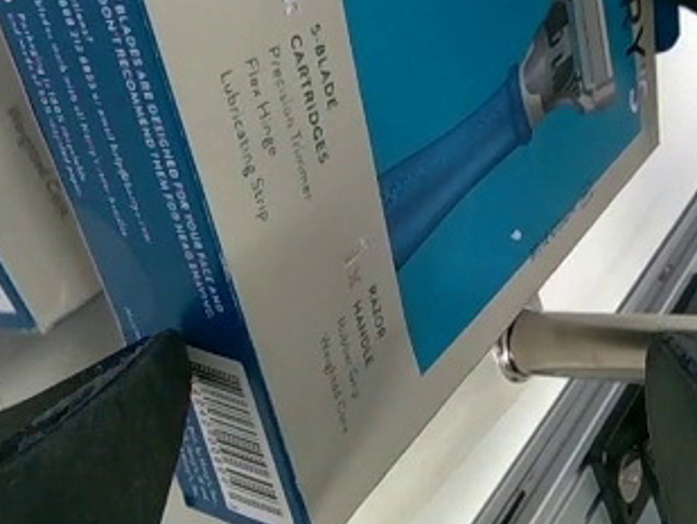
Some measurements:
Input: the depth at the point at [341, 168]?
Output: 15.4 centimetres.
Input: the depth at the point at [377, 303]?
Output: 16.8 centimetres.
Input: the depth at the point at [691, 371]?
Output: 11.9 centimetres.
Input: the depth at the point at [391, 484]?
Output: 28.9 centimetres.
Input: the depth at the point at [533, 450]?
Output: 46.6 centimetres.
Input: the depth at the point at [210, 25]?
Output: 12.7 centimetres.
